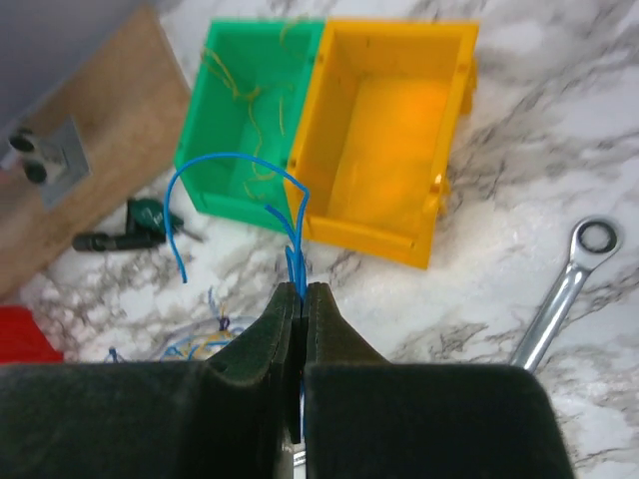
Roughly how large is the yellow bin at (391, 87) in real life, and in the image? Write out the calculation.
Real size ≈ 17.8 cm
Edge pixels: (349, 247), (408, 23)
Size in the image = √((408 - 349)² + (247 - 23)²) = 232 px
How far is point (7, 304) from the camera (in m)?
0.561
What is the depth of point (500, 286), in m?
0.319
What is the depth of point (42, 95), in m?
0.574
